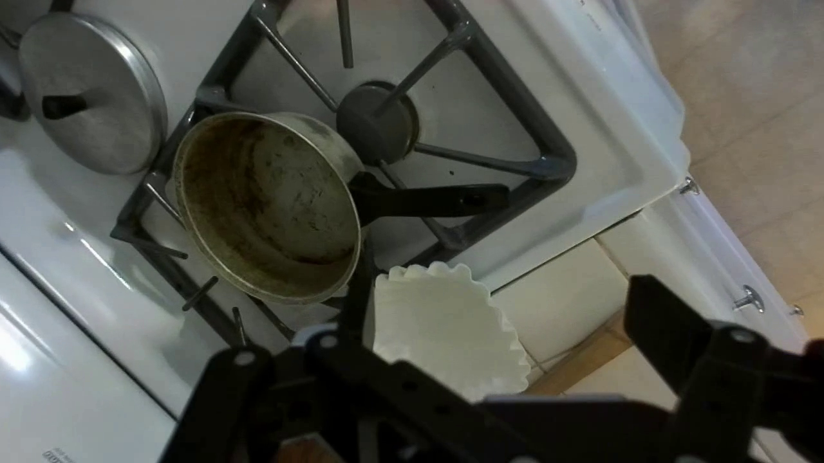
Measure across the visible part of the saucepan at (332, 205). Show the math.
Physical size ≈ 13.9 cm
Opposite edges: (298, 304), (352, 149)
Apparent size = √((352 − 298)² + (304 − 149)²) = 164 px
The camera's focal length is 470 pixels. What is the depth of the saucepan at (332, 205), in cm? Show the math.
Depth = focal length × physical size / apparent size = 470 × 13.9 / 164 = 39.8 cm
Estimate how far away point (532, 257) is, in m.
0.391
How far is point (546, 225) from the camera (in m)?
0.377
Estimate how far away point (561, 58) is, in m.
0.316
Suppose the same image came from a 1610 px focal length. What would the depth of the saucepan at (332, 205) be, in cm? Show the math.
Depth = focal length × physical size / apparent size = 1610 × 13.9 / 164 = 136.5 cm
